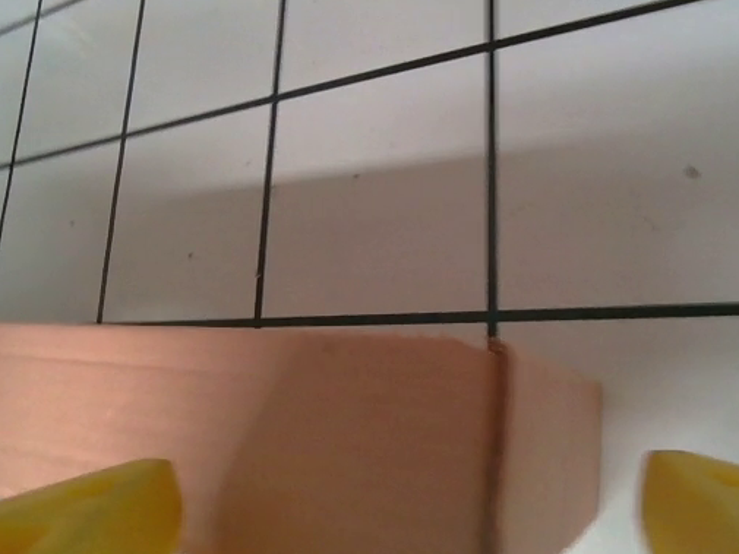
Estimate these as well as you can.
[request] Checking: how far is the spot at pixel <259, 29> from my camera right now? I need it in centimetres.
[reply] I'd estimate 27.2 cm.
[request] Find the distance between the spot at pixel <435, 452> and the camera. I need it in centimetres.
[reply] 8.5 cm or so.
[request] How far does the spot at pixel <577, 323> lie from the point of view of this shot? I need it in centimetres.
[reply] Around 17.7 cm.
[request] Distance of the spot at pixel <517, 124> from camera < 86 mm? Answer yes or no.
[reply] No
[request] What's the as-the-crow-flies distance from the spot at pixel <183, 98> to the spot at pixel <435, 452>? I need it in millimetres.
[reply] About 256 mm, straight-line.
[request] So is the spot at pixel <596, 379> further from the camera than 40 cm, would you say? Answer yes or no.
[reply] No
